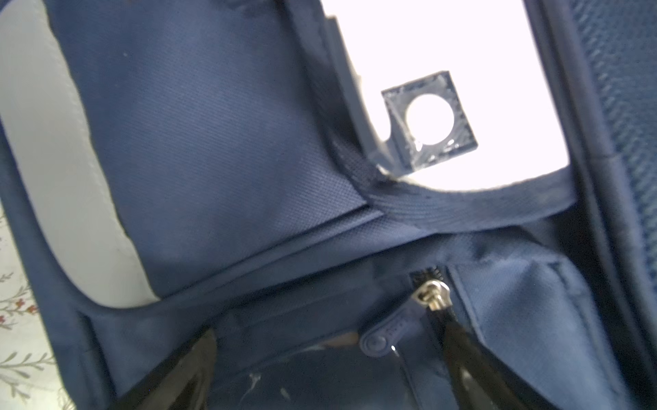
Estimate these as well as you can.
Projected onto the approach axis, the distance from the fingertips to the bag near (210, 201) comes to 2cm.
With the gripper as reference, the bag sits to the left.
In end-effector coordinates, the vertical delta from the gripper's pointing axis to the bag is 5cm up.
